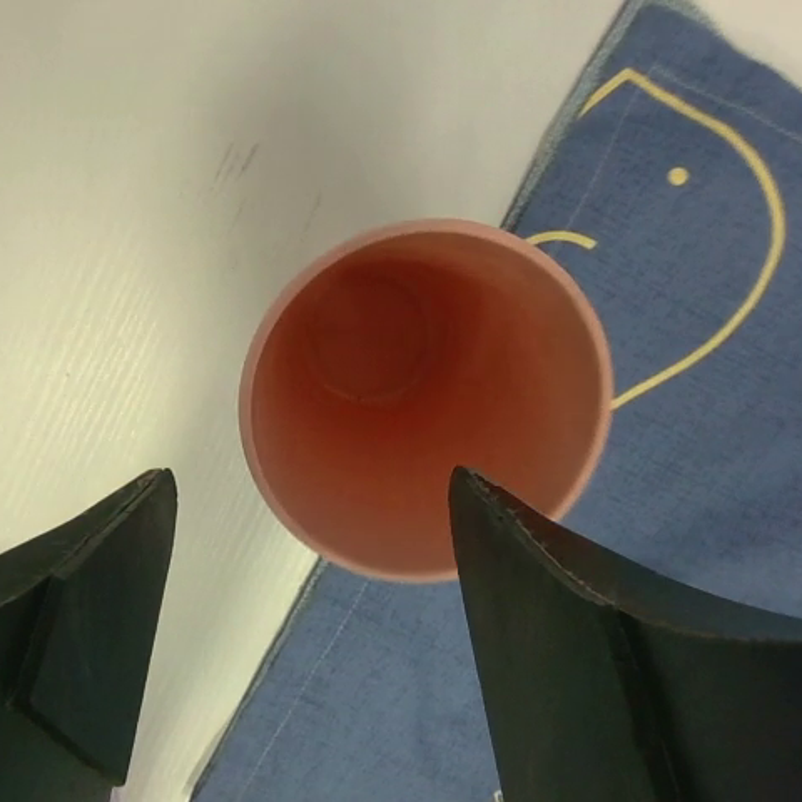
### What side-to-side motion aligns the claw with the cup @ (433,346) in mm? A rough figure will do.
50 mm right

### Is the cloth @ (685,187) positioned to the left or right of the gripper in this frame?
Right

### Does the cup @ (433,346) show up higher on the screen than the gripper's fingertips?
Yep

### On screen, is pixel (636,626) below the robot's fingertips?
Yep

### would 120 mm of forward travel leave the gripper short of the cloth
Yep

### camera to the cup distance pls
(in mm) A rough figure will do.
Approx. 269 mm

